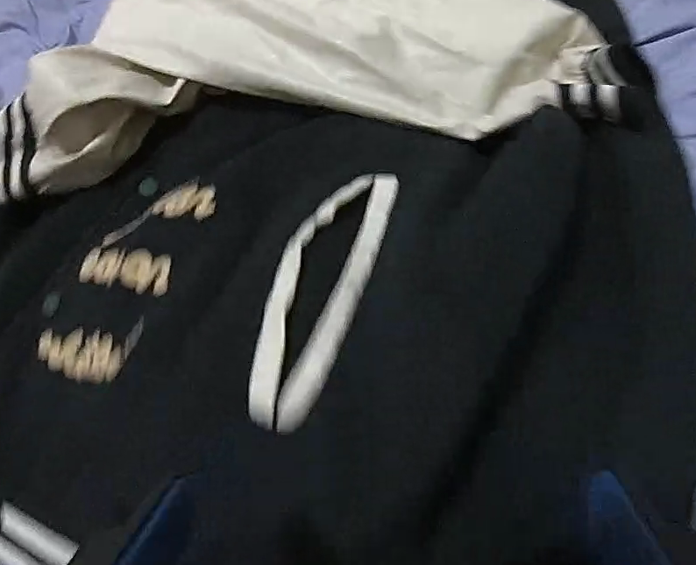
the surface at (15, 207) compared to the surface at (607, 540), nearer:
the surface at (607, 540)
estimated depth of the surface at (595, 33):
12.2 inches
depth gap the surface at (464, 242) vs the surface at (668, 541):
4.2 inches
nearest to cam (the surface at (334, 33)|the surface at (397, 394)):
the surface at (397, 394)
